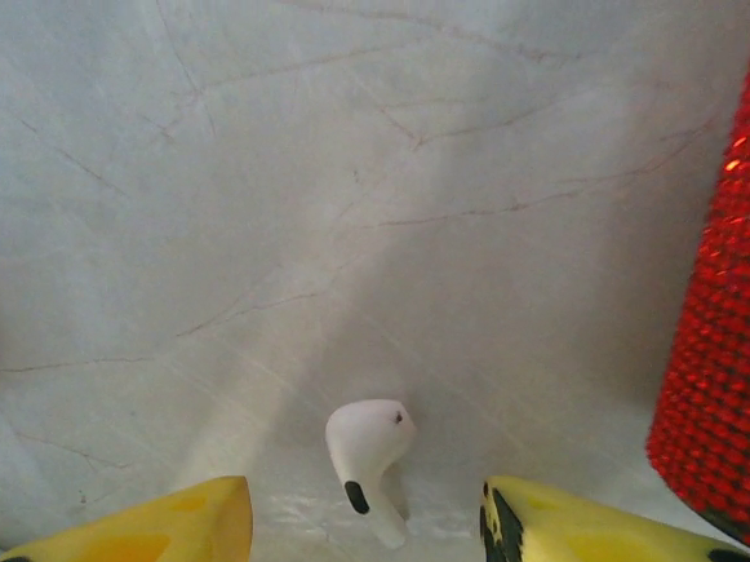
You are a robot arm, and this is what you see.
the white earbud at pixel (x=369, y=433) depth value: 10 cm
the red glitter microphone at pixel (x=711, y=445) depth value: 7 cm
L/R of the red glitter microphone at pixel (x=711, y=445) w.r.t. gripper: right
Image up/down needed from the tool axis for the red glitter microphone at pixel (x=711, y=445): up
